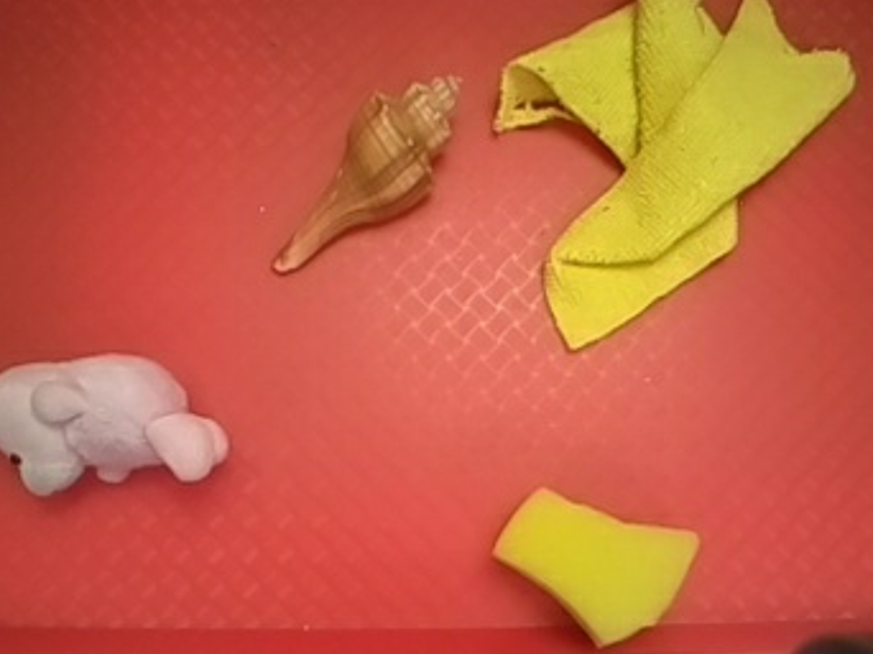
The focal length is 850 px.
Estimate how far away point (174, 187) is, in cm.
29.2
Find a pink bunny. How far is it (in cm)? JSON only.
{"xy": [62, 415], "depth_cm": 24.6}
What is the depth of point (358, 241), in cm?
29.1
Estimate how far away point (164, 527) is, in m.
0.282
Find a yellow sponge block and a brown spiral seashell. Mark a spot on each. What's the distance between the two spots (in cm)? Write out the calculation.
Yellow sponge block: pixel (598, 565), depth ≈ 25.6 cm
Brown spiral seashell: pixel (373, 177), depth ≈ 27.1 cm
Gap in the image plane ≈ 14.1 cm
Depth gap = 27.1 - 25.6 = 1.5 cm
Total distance = √(gap in the image plane² + depth gap²) = √(14.1² + 1.5²) = 14.2 cm
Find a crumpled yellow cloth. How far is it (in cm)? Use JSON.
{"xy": [675, 129], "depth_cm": 27.5}
